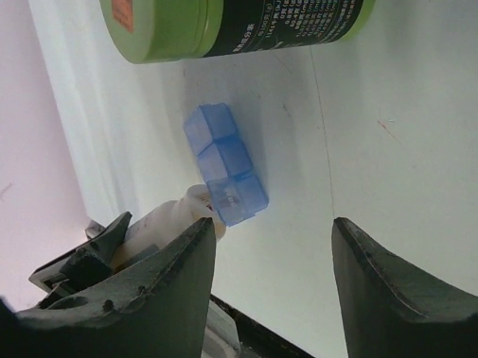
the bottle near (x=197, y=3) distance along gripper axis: 4.3 cm
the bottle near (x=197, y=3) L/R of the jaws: left
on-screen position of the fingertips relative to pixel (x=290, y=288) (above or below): above
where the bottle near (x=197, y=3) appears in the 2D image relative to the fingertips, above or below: above
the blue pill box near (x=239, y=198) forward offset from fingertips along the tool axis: 8.7 cm
